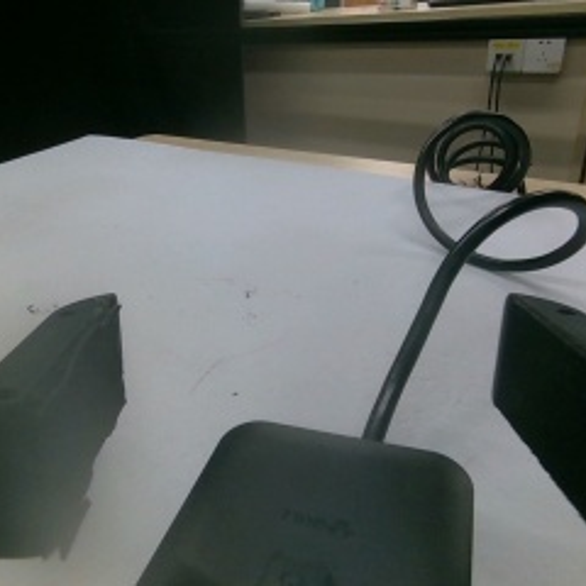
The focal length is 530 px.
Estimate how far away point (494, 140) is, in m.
0.45
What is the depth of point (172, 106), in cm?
129.0
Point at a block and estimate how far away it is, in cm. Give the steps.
Location: (313, 506)
Edges: (184, 504), (472, 504)
Span in the image = 472 - 184 = 288 px
True span ≈ 6.2 cm
Distance = focal length * true span / span in the image = 530 * 6.2 / 288 = 11.4 cm
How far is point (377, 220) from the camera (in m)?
0.38
